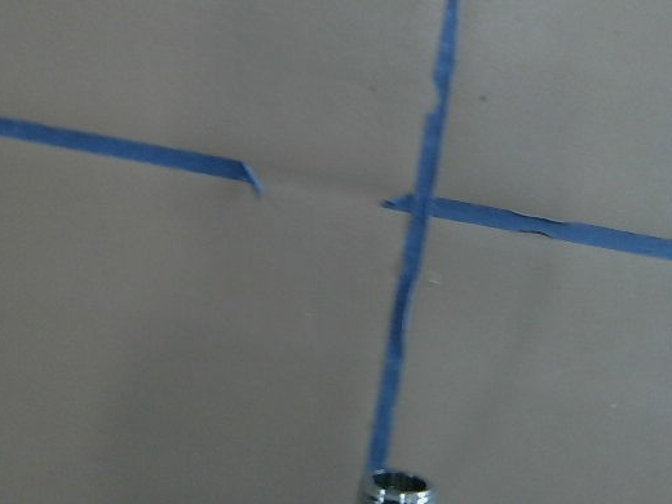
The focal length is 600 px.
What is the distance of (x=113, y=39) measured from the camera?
301 millimetres

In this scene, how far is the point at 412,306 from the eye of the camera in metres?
0.295

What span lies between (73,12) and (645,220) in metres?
0.305

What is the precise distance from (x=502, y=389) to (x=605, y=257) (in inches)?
3.22

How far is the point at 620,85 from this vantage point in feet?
0.954

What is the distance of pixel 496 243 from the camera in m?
0.293

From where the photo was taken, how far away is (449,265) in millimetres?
294

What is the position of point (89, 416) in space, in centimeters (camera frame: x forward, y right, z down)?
(30.2, -12.4, 8.3)

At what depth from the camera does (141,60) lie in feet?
0.986

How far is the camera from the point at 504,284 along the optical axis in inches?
11.54

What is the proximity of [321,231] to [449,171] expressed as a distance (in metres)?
0.070

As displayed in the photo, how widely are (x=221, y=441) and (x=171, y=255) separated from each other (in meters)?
0.096

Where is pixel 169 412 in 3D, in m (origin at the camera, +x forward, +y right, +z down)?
(0.301, -0.083, 0.080)

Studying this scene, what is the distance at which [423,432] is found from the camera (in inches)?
11.61

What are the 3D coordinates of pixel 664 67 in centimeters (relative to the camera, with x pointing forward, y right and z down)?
(29.0, 16.1, -9.0)

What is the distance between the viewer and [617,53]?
0.291 m

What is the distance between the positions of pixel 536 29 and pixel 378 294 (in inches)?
6.02
